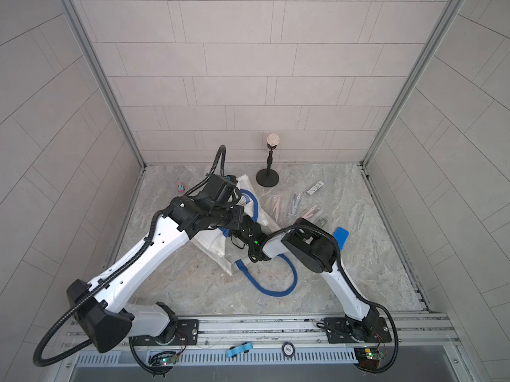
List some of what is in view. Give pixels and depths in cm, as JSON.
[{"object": "aluminium rail frame", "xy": [424, 333], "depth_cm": 74.5}, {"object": "black stand with pink ball", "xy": [268, 177], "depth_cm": 115.2}, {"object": "blue tape piece", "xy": [247, 346], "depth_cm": 69.5}, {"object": "round black badge", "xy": [288, 348], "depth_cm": 71.3}]
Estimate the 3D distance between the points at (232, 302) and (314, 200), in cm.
56.5
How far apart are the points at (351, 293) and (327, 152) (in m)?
0.76
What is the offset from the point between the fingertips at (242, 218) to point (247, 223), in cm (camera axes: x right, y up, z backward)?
1.7, -2.5, -5.3
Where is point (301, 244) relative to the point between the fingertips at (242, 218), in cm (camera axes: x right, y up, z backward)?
15.1, -4.7, 12.9
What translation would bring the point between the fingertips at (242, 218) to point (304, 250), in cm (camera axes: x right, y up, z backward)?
15.5, -5.8, 13.9
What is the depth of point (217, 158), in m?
0.55
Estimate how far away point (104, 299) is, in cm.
38.5
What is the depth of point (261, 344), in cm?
72.9
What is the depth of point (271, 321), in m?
0.77
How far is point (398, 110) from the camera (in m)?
0.99
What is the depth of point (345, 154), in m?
1.23
